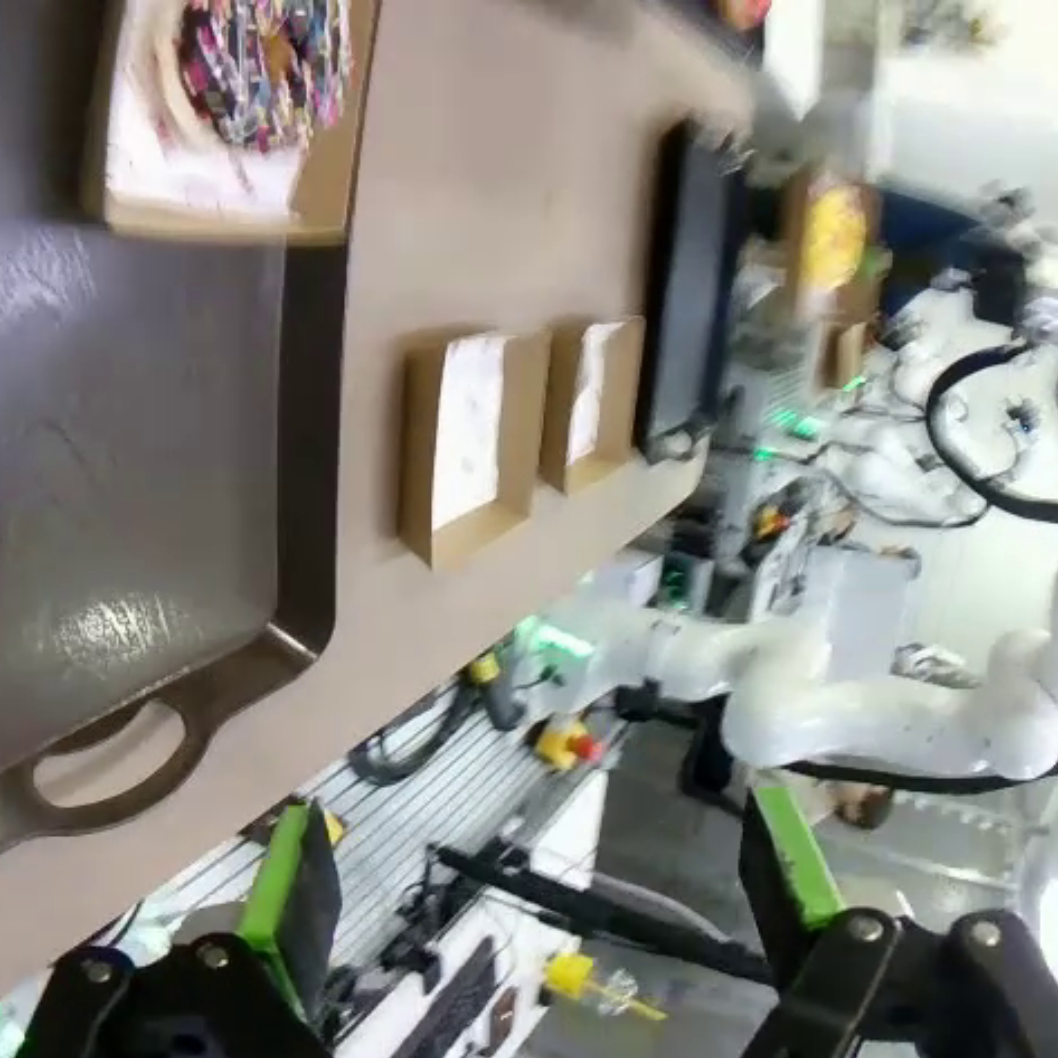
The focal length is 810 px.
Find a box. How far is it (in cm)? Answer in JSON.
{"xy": [423, 482], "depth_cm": 49.2}
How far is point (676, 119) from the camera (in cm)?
73.7
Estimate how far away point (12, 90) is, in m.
0.20
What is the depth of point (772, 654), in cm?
104.3
